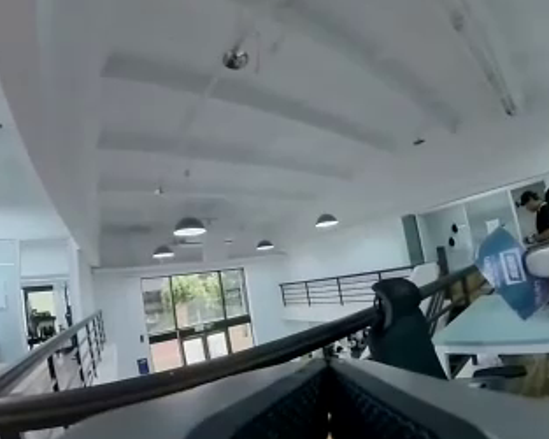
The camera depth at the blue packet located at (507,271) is 0.16 m.
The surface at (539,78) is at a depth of 2.65 m.
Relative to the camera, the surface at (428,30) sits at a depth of 2.41 m.
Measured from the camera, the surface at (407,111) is 4.18 m away.
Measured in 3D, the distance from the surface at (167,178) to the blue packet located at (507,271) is 5.90 m.
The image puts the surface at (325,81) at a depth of 3.48 m.
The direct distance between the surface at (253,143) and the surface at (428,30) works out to 3.45 m.
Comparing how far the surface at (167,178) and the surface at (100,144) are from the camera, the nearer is the surface at (100,144).
